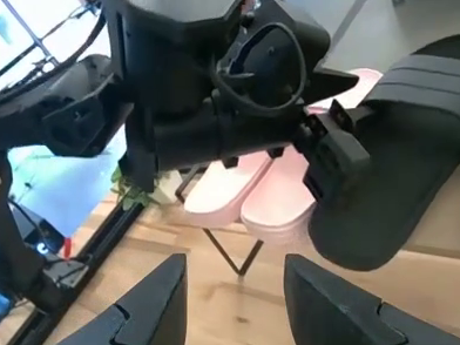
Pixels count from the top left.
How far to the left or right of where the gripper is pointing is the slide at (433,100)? right: 0.172 metres
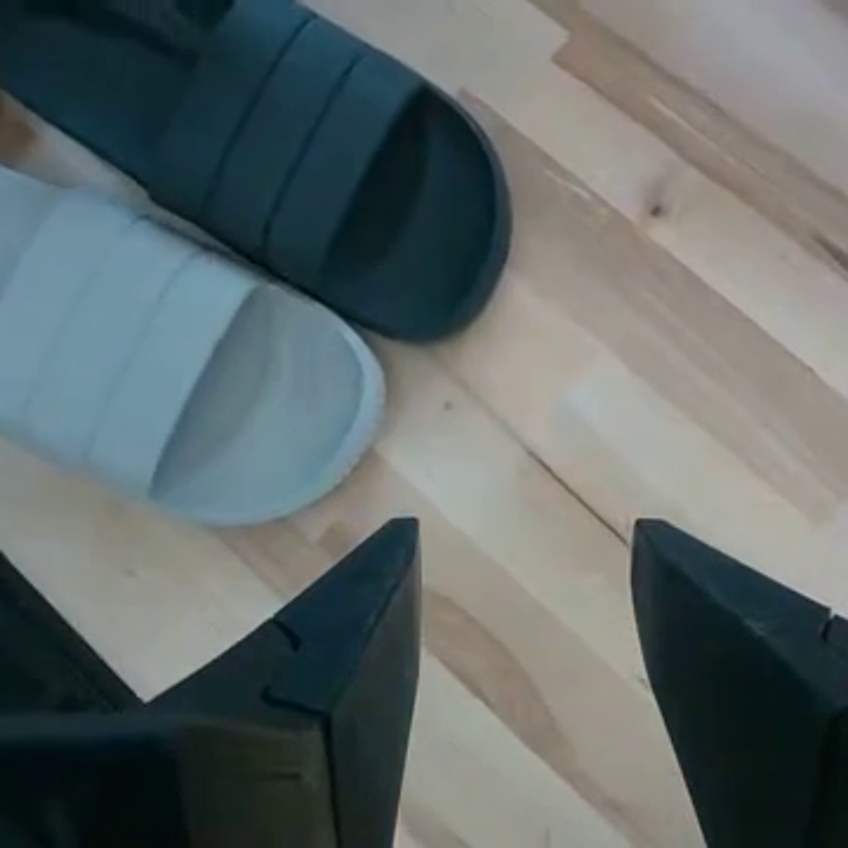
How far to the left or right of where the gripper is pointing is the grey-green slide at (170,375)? left: 0.114 metres
